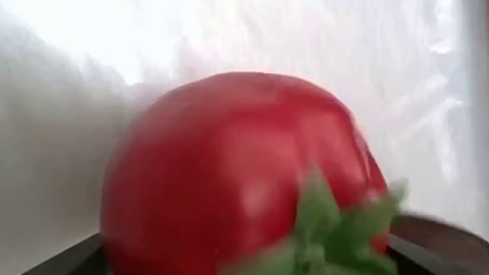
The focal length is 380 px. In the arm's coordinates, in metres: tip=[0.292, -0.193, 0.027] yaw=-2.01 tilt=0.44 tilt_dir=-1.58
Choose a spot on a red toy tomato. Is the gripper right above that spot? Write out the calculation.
Red toy tomato: pixel (223, 205)
Where the gripper would land: (237, 248)
Error right in the picture ≈ -0.020 m
Error up in the picture ≈ 0.021 m
Picture right, in the arm's axes = (cos(yaw), sin(yaw)) = (cos(-2.01), sin(-2.01)) = (-0.425, -0.905)
Picture up, in the arm's axes = (-sin(yaw), cos(yaw)) = (0.905, -0.425)
Move = error right × picture right + error up × picture up = -0.020 × (-0.425, -0.905) + 0.021 × (0.905, -0.425) = (0.028, 0.009) m
Target = tip + move = (0.292, -0.193) + (0.028, 0.009) = (0.320, -0.184) m
Length of the move = √(0.028² + 0.009²) = 0.029 m
Lined up (within 0.02 m)? 0.029 ≥ 0.02, so no
